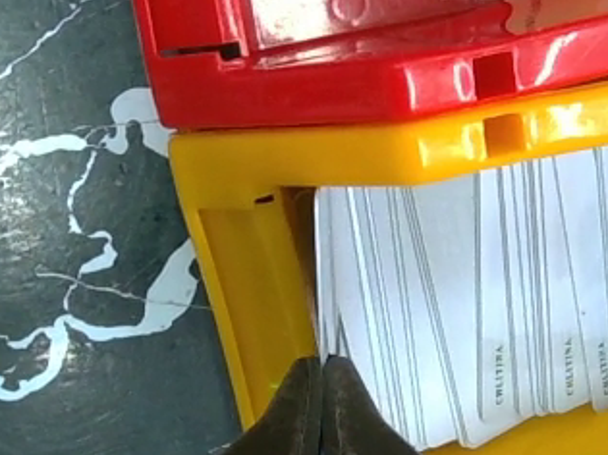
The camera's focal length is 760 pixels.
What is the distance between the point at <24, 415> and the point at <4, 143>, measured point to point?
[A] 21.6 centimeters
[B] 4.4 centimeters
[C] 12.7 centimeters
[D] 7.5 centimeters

D

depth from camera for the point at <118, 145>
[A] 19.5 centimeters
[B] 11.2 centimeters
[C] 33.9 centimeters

A

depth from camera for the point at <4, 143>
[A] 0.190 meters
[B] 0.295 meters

A

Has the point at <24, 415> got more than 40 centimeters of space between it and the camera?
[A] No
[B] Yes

A

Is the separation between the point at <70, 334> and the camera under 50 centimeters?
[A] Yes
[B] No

A

